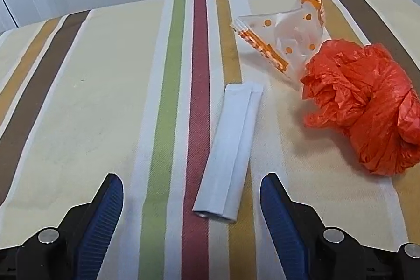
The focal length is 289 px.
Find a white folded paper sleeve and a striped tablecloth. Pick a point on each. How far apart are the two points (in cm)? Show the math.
White folded paper sleeve: at (229, 148), depth ≈ 14.6 cm
Striped tablecloth: at (43, 110), depth ≈ 19.8 cm
Gap in the image plane ≈ 13.4 cm
Depth gap = 19.8 - 14.6 = 5.2 cm
Distance = √(gap in the image plane² + depth gap²) = √(13.4² + 5.2²) = 14.4 cm
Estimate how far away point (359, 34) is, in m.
0.200
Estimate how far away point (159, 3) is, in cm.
27.5
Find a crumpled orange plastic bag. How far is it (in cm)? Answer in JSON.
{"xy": [369, 106], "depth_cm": 11.4}
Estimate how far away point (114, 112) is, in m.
0.184
